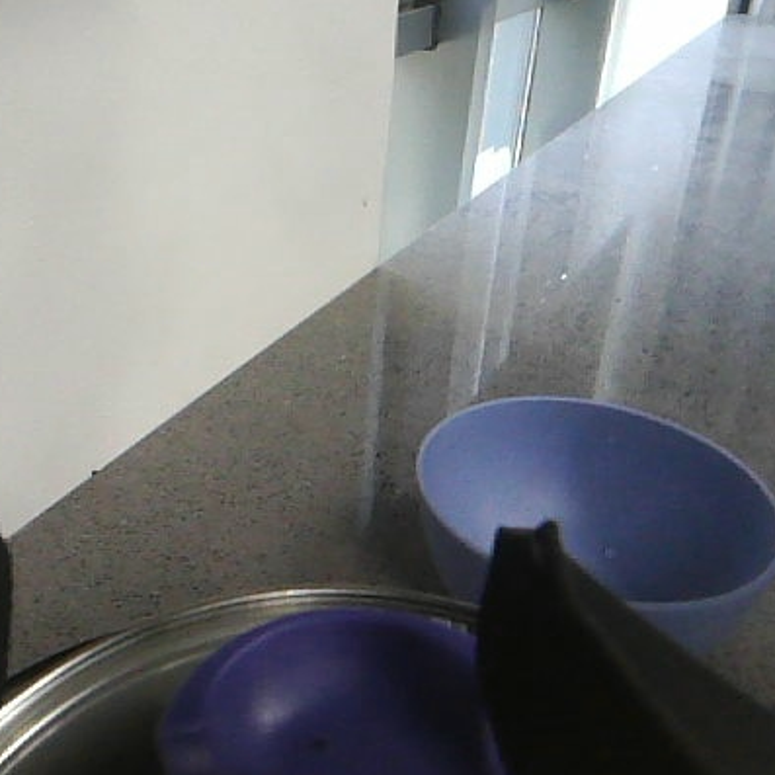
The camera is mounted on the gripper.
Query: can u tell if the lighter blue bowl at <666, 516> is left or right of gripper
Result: Should be right.
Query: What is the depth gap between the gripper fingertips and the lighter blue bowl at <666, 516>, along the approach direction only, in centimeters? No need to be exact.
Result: About 30 centimeters.
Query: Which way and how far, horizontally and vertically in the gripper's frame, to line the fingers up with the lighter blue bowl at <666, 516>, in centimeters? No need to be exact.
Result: Move the gripper 20 centimeters right and 18 centimeters down.
